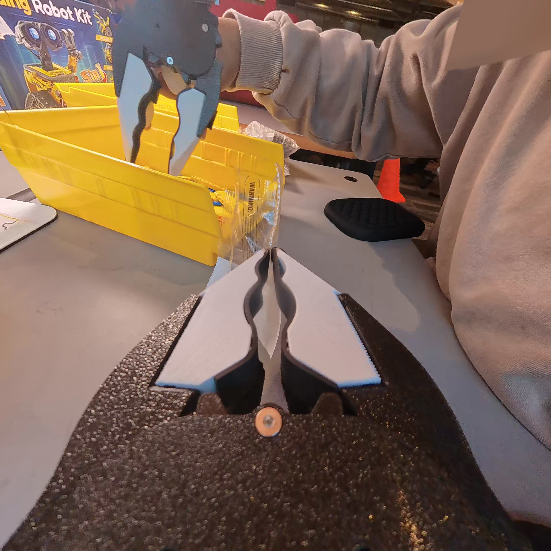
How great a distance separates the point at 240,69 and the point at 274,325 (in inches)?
12.41

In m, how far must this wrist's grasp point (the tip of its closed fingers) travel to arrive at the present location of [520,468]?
0.236

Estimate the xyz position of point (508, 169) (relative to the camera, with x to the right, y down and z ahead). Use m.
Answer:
(0.220, -0.100, 0.218)

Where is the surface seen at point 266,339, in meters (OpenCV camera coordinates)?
(-0.007, 0.052, 0.188)

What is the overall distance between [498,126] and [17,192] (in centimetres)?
60.5

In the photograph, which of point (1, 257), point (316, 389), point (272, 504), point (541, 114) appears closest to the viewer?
point (272, 504)

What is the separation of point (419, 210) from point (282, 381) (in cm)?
289.6

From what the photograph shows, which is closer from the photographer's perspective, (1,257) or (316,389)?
(316,389)

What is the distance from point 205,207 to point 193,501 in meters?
0.210

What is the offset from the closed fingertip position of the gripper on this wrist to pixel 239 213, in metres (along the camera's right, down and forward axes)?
(-0.033, -0.043, 0.059)

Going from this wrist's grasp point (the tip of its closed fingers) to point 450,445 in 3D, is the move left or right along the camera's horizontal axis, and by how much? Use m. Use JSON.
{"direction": "right", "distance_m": 0.039}

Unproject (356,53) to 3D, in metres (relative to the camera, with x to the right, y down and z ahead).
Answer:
(0.109, -0.299, 0.310)

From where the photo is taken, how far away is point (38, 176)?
0.277 meters

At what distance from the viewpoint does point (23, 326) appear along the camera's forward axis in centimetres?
18.8

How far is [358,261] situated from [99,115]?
447 mm

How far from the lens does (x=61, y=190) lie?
278mm

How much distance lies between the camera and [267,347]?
18.8 centimetres

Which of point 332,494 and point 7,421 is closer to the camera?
point 332,494

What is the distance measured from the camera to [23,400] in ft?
0.497

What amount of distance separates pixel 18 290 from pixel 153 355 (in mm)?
243

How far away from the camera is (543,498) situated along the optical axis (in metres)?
0.156

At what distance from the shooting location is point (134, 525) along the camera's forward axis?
0.038 m

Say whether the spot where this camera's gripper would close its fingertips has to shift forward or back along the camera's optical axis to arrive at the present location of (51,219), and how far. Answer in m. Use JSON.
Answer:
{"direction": "forward", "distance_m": 0.138}

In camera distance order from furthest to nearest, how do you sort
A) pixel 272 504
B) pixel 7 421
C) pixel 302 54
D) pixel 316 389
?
pixel 302 54, pixel 7 421, pixel 316 389, pixel 272 504

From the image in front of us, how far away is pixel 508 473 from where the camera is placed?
16.4cm

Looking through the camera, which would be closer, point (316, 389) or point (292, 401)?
point (316, 389)

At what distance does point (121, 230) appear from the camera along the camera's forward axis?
0.946ft
